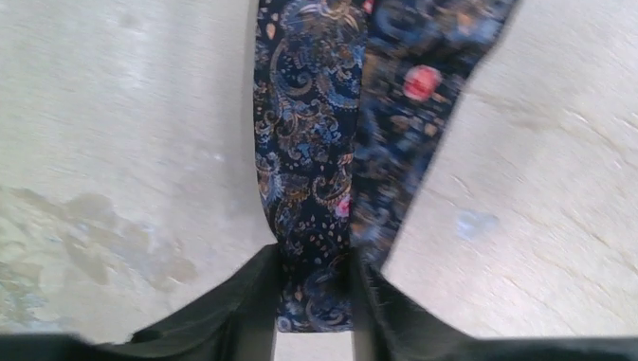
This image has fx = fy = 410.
How far apart, point to point, are the spot at (521,65) and the spot at (403,159)? Answer in cm.
roughly 5.1 cm
How far apart, point to point, are the spot at (310,190) and the spot at (94,188)? Answer in cm.
roughly 8.8 cm
How far apart, point to point, are the spot at (24,279) and the spot at (617,79)? Answer in cm.
roughly 25.0 cm
What is the depth separation between the spot at (617,79) and the spot at (24,279), the farther of the two? Answer in cm.
roughly 4.5 cm
